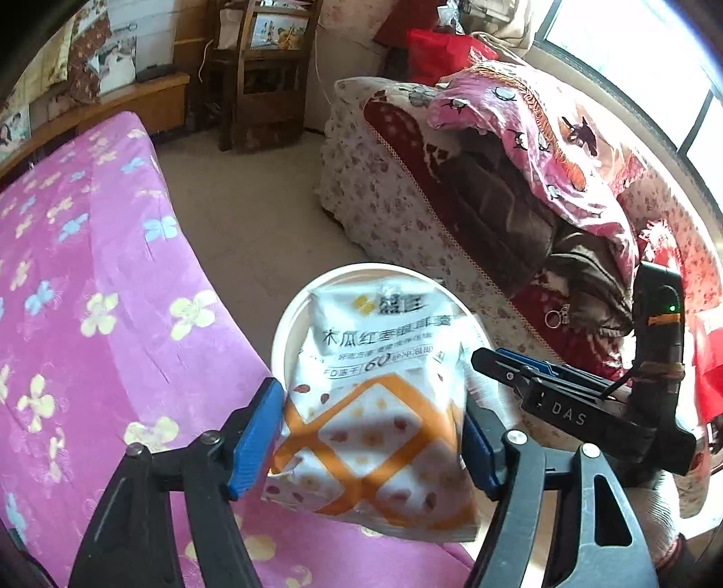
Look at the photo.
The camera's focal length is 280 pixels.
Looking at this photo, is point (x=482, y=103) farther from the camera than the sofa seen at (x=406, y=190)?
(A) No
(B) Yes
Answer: (A)
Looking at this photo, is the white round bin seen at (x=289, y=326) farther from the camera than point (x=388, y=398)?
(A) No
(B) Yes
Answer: (B)
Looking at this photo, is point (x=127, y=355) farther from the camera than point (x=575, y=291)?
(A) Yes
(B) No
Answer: (B)
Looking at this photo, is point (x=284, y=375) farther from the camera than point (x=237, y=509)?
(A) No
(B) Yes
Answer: (B)
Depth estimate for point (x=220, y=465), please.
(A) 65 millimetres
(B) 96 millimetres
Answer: (A)
